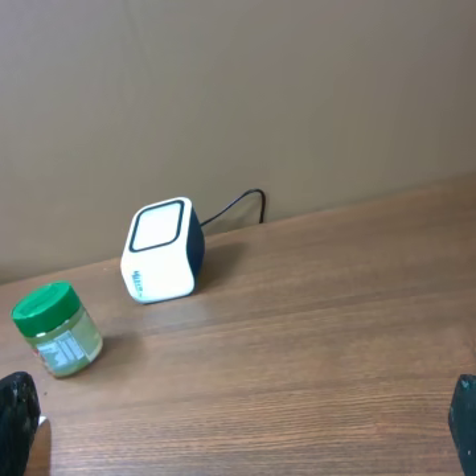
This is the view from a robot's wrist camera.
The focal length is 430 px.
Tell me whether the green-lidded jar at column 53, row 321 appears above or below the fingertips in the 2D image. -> above
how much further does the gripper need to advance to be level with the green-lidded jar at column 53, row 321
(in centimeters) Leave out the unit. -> 28.0
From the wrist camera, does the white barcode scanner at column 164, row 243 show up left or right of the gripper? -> left
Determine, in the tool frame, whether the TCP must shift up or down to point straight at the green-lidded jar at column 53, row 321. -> down
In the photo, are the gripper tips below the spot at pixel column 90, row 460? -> no
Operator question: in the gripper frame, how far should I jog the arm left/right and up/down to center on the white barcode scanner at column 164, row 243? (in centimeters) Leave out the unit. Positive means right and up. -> [-10.0, -15.4]
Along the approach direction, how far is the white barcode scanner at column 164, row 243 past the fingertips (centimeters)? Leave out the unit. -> 40.0
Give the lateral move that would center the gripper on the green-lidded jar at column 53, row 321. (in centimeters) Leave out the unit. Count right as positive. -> -19.3
